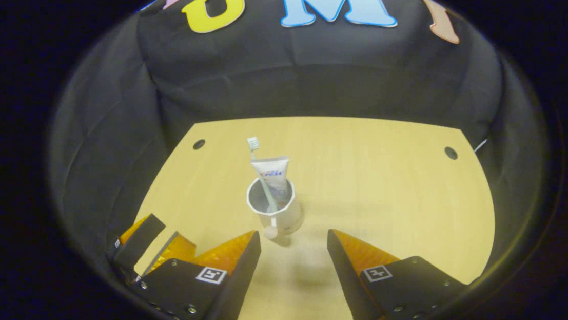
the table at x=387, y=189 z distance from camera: 0.330 metres.
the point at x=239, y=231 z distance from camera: 0.336 metres.
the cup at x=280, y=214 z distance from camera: 0.232 metres.
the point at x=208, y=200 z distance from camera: 0.411 metres.
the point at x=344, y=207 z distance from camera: 0.329 metres.
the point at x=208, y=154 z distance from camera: 0.535 metres.
